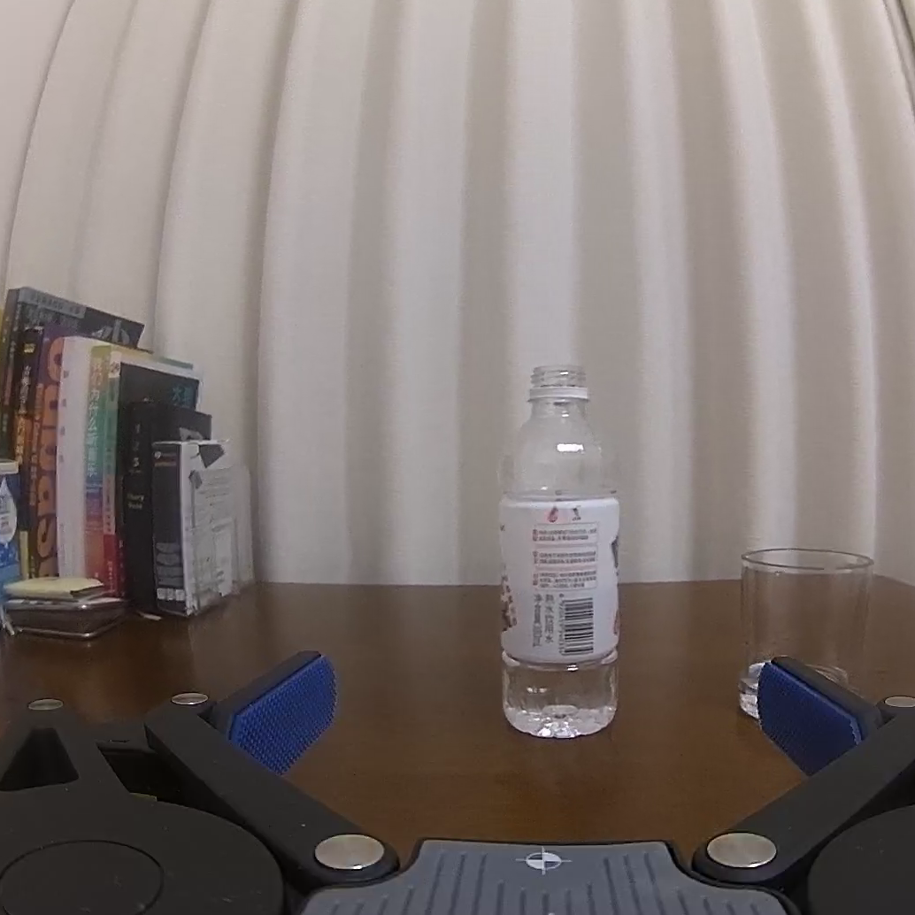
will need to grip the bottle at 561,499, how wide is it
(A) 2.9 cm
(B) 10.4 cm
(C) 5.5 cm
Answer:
C
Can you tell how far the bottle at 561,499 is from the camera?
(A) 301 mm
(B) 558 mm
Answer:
A
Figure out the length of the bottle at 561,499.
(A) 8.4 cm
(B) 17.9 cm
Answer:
B
